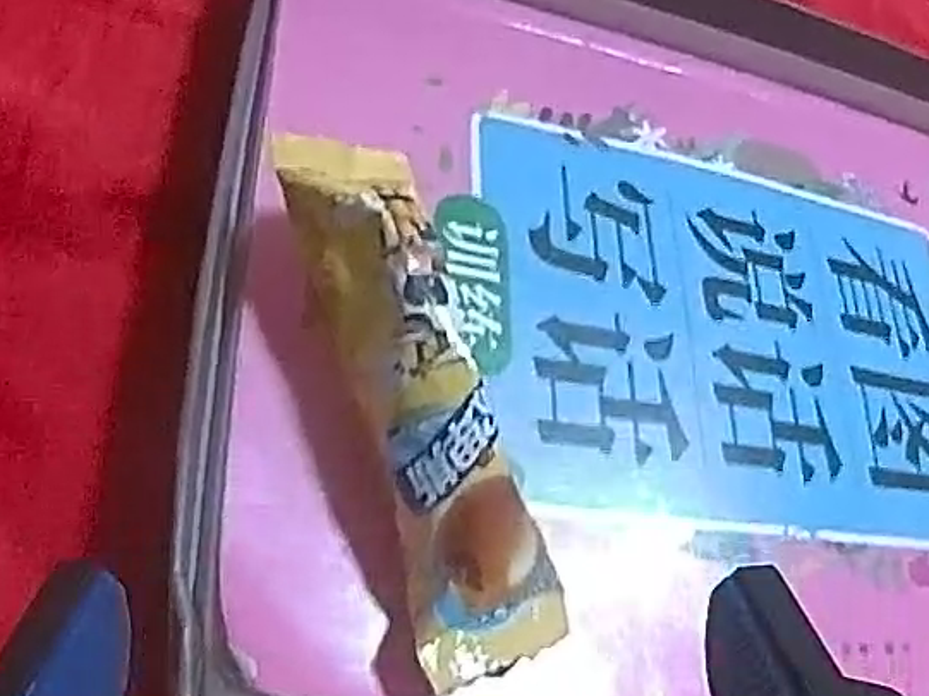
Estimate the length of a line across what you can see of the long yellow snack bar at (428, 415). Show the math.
True size ≈ 11.3 cm
Endpoints: (349, 145), (502, 668)
Apparent size = √((502 − 349)² + (668 − 145)²) = 545 px
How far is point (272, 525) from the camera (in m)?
0.209
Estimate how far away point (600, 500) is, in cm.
23.9
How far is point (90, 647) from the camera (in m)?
0.103
